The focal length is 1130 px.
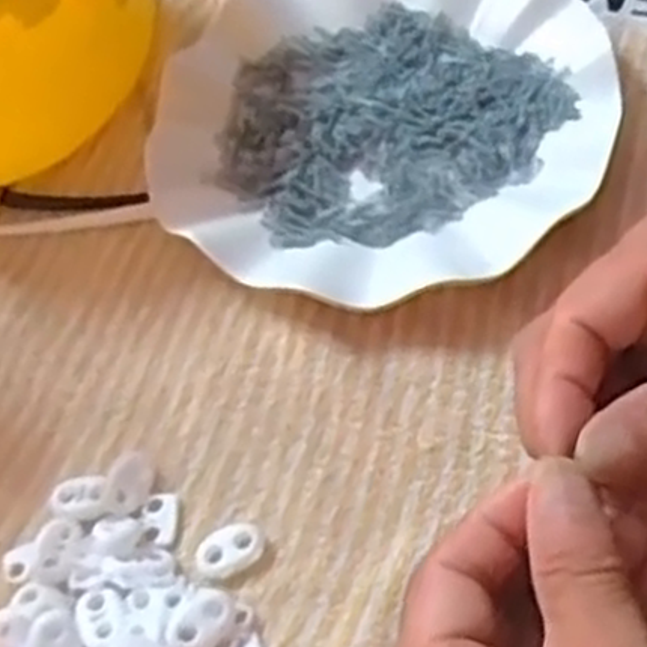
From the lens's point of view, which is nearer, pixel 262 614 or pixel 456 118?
pixel 262 614

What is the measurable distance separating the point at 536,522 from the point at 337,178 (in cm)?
21.2

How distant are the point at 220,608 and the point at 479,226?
6.47 inches

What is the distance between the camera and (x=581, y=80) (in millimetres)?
441

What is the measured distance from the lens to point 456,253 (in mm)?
413

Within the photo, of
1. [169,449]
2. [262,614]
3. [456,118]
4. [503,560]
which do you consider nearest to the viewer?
[503,560]

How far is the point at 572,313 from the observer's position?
30.1cm

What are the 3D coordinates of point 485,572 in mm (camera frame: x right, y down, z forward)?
(41, 62, 283)

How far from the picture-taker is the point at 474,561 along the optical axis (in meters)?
0.283

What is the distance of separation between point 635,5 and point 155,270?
0.238 meters

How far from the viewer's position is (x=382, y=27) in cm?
48.5

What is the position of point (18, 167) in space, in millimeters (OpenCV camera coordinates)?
(-121, -63, 472)

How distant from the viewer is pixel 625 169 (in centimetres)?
42.2

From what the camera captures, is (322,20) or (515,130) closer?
(515,130)

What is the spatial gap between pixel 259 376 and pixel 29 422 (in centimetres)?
8.6

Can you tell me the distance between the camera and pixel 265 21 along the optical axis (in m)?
0.493

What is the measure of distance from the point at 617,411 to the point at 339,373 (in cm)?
13.4

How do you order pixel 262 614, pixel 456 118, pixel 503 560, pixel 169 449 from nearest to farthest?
pixel 503 560 → pixel 262 614 → pixel 169 449 → pixel 456 118

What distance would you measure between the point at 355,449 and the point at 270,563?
4.7 cm

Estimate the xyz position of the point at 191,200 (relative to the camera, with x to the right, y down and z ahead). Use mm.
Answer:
(-51, -48, 451)

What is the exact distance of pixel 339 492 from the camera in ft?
1.268

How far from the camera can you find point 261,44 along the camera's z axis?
49.0 cm

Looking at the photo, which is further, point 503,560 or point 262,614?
point 262,614
